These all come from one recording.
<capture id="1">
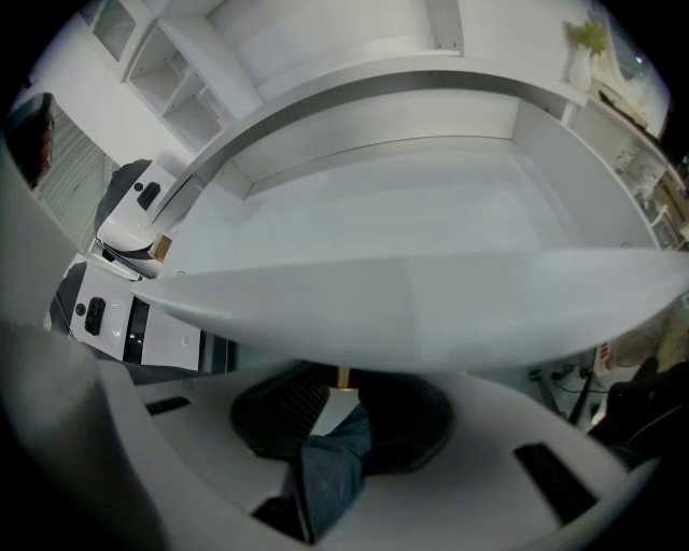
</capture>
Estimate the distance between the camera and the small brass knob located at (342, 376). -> 0.096 meters
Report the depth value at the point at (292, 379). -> 0.067 meters
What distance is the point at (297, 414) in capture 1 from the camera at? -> 0.065 meters
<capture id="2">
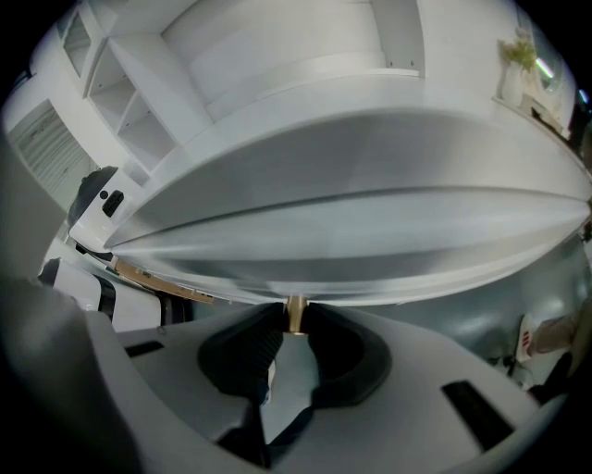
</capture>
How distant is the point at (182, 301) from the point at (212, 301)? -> 0.328 meters
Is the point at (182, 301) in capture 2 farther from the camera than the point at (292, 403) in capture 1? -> yes
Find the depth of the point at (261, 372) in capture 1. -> 0.066 meters
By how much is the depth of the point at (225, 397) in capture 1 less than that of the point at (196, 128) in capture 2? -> 0.314 meters
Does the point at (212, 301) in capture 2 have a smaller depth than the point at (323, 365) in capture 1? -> no
